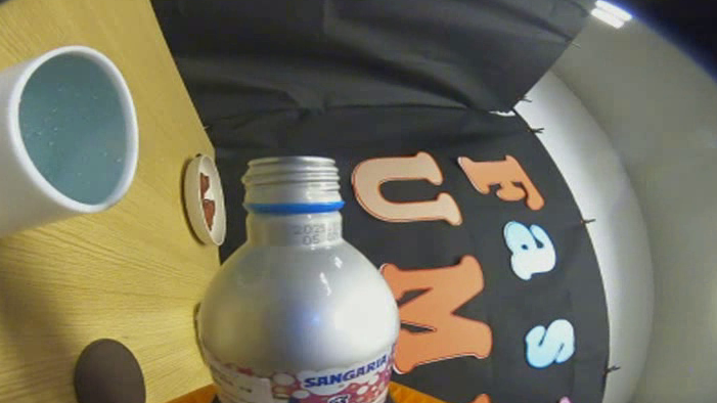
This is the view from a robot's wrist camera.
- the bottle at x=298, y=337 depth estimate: 8 cm
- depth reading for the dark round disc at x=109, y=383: 18 cm
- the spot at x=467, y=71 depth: 106 cm
